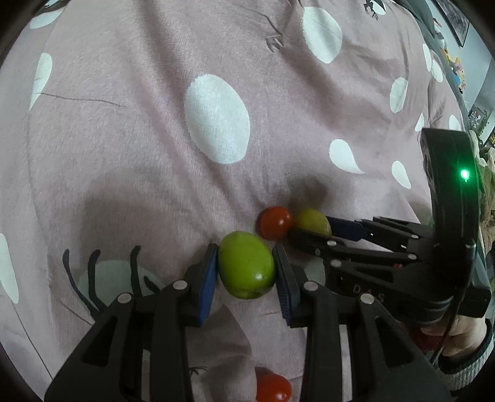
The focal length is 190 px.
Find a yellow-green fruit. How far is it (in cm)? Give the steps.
Pixel: (312, 221)
Opposite edges: (295, 215), (330, 226)
Span in the image = sqrt((330 - 295)^2 + (226 - 215)^2) = 37 px
Physical span: about 3.4 cm
Distance from the camera = focal length * physical span / span in the image = 190 * 3.4 / 37 = 17.5 cm
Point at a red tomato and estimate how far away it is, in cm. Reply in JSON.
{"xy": [274, 223], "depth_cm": 16.4}
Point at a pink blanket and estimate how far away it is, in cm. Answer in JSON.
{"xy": [155, 148], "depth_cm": 11.5}
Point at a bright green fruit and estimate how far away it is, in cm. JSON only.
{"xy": [247, 268], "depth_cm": 9.3}
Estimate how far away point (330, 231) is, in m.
0.165
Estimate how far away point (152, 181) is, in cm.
11.2
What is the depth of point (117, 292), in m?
0.073
